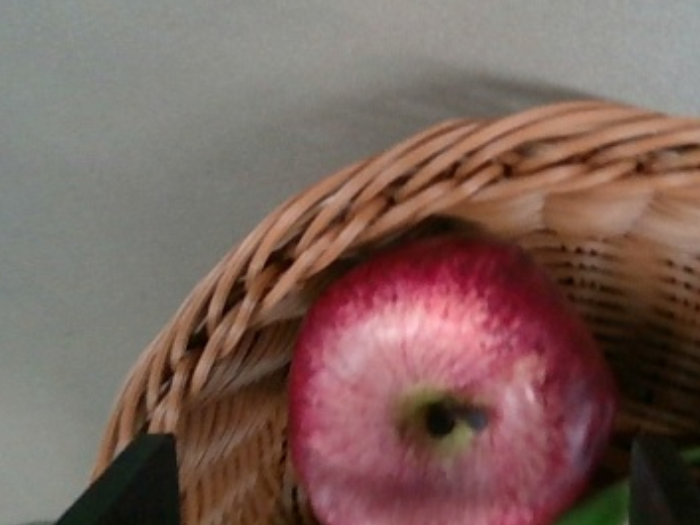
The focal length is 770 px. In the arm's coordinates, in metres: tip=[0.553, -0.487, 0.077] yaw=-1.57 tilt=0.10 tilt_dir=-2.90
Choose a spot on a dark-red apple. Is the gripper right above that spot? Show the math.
Dark-red apple: pixel (447, 403)
Going straight down, the gripper lands at: (404, 481)
Error right in the picture ≈ 0.010 m
Error up in the picture ≈ 0.021 m
Picture right, in the arm's axes = (cos(yaw), sin(yaw)) = (cos(-1.57), sin(-1.57)) = (0.001, -1.000)
Picture up, in the arm's axes = (-sin(yaw), cos(yaw)) = (1.000, 0.001)
Move = error right × picture right + error up × picture up = 0.010 × (0.001, -1.000) + 0.021 × (1.000, 0.001) = (0.021, -0.010) m
Target = tip + move = (0.553, -0.487) + (0.021, -0.010) = (0.574, -0.497) m
Distance to move = √(0.021² + (-0.010)²) = 0.023 m
Lined up (within 0.02 m)? 0.023 ≥ 0.02, so no
